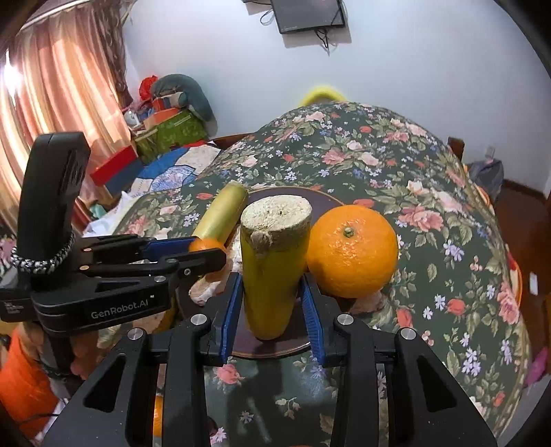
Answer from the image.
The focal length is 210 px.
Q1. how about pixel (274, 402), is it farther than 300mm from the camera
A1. no

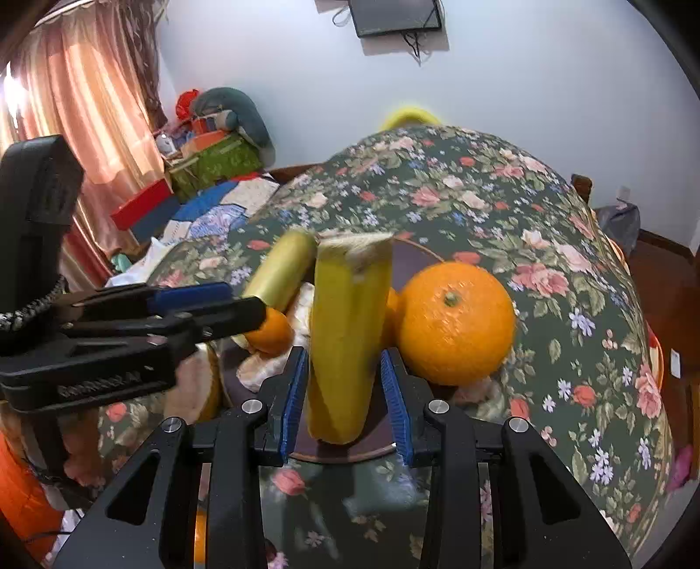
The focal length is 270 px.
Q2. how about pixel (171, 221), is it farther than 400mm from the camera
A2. yes

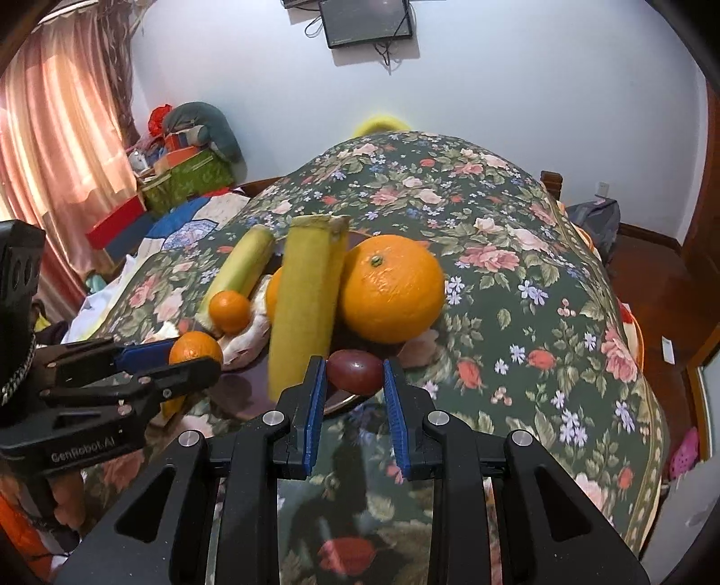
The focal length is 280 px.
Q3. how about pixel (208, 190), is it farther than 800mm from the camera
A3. yes

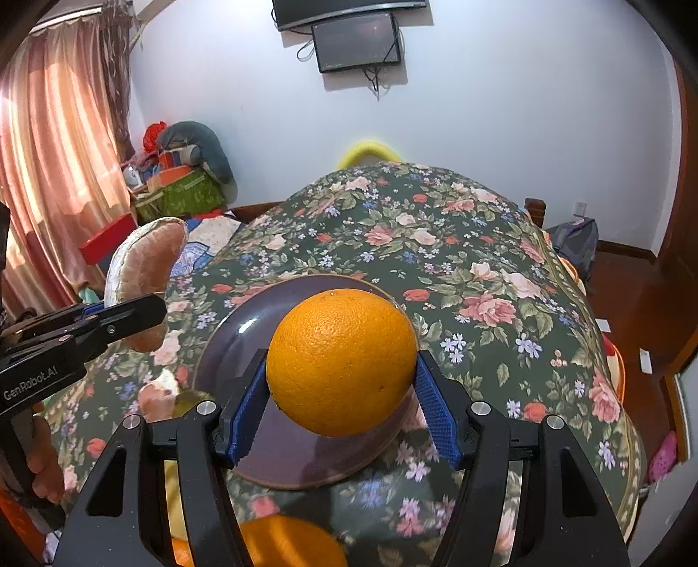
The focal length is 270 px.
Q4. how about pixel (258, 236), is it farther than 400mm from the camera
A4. yes

